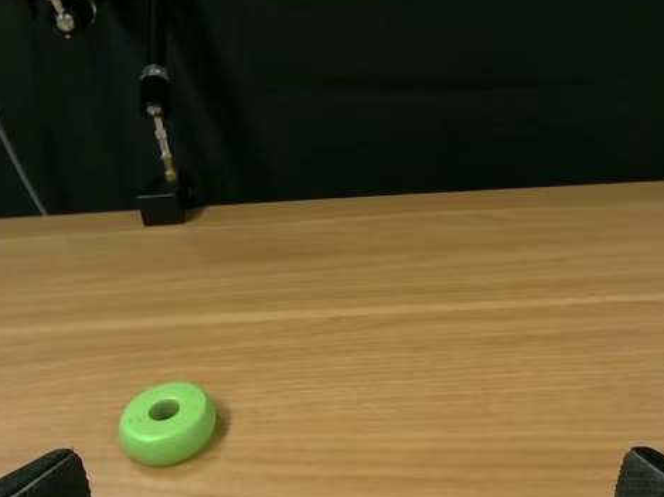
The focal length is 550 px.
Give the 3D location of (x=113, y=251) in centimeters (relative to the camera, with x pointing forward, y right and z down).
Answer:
(55.4, -21.7, 0.3)

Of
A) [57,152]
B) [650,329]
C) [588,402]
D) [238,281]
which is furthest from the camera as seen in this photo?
[57,152]

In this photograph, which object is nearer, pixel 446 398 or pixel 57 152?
pixel 446 398

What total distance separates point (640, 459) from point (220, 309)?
0.383m

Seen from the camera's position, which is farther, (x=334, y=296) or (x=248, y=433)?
(x=334, y=296)

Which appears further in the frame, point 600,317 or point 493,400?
point 600,317

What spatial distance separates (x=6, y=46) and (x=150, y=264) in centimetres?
37.6

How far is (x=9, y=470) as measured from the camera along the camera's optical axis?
30.6 cm

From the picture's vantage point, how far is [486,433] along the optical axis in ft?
0.985

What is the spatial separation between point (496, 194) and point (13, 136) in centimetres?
61.6

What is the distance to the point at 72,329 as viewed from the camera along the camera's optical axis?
1.420 ft

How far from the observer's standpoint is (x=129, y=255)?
21.30 inches

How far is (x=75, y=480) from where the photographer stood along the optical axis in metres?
0.091

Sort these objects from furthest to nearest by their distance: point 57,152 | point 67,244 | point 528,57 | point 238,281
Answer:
point 57,152
point 528,57
point 67,244
point 238,281

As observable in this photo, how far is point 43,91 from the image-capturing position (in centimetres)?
70.4

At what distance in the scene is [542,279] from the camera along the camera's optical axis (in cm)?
44.0

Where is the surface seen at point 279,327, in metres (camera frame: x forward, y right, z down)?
(0.410, -0.039, 0.060)

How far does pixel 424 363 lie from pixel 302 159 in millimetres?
434

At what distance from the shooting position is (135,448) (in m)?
0.294

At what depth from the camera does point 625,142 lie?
685mm

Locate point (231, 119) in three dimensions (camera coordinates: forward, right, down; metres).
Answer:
(0.722, -0.129, -0.165)

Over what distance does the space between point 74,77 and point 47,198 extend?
17.9 centimetres

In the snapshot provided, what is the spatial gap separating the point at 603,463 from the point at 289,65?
56.5 centimetres
